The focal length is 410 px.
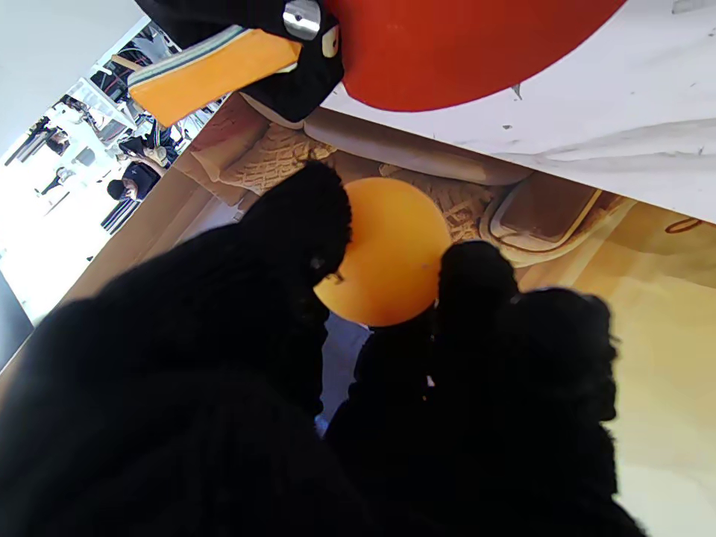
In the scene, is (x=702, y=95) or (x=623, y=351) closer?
(x=702, y=95)

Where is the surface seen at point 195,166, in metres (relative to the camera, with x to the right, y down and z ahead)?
(-0.378, -0.237, 0.928)

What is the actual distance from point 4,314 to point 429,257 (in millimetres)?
5175

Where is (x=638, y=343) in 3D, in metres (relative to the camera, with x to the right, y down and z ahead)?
(0.289, 0.078, 0.434)

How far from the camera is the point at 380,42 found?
0.585 ft

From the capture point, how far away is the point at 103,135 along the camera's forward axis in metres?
2.642

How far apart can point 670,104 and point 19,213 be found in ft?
17.339

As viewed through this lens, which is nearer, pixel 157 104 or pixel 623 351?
pixel 157 104

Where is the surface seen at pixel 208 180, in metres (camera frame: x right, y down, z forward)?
(-0.346, -0.204, 0.923)

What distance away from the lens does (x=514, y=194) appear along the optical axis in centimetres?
59.1

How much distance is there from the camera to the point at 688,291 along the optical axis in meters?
0.442

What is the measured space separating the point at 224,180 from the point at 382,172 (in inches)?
15.87

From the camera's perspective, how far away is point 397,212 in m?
0.112

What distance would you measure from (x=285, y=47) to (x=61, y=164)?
3395 mm

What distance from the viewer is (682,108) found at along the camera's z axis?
32.4 cm

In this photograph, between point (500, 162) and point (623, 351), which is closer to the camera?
point (623, 351)

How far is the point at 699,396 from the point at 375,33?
0.439 metres

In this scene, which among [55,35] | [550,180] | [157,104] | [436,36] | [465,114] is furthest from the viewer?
[55,35]

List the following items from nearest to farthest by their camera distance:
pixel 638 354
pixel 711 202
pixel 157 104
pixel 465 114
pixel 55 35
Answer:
pixel 157 104 → pixel 711 202 → pixel 638 354 → pixel 465 114 → pixel 55 35

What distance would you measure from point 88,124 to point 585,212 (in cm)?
303.3

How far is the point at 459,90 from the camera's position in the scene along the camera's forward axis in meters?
0.190

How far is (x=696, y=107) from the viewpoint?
316 millimetres

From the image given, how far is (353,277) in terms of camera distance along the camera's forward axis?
0.113 metres
